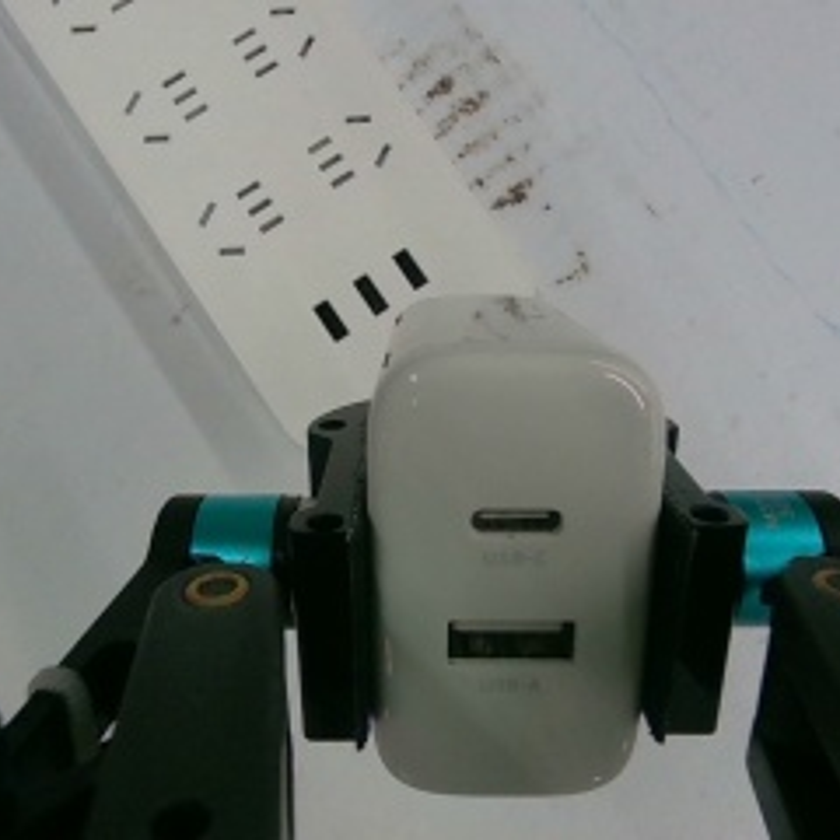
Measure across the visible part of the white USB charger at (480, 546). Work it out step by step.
Physical span: about 2.9 cm
Edges: (376, 546), (652, 546)
Span in the image = 652 - 376 = 276 px
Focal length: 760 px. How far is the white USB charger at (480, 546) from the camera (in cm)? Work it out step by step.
Distance from the camera = focal length * physical span / span in the image = 760 * 2.9 / 276 = 8.0 cm
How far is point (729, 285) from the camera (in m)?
0.257
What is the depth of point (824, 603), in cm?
6.8
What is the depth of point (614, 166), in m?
0.260
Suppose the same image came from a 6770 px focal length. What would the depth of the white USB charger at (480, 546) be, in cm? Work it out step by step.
Distance from the camera = focal length * physical span / span in the image = 6770 * 2.9 / 276 = 71.1 cm
